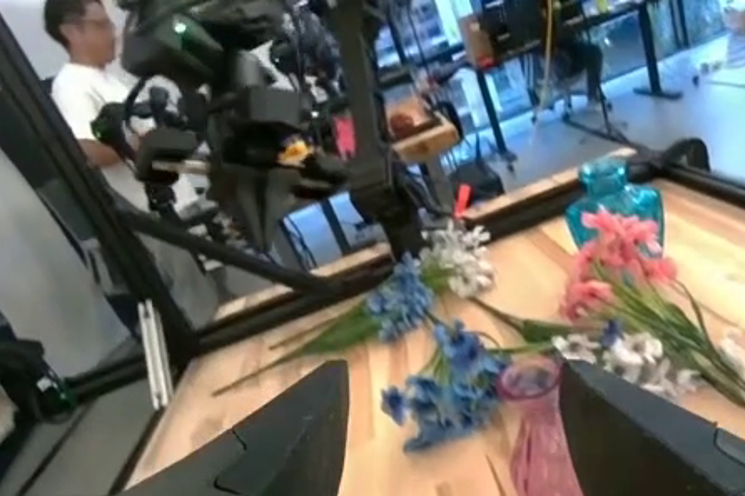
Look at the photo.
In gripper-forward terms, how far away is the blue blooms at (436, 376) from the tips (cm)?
33.8 centimeters
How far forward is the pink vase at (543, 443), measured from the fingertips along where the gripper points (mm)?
159 millimeters
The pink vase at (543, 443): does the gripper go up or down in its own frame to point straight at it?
down
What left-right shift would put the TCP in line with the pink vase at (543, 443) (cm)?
6.1 centimeters to the right
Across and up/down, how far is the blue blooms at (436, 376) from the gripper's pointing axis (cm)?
0.8 centimeters to the right, then 18.6 centimeters down
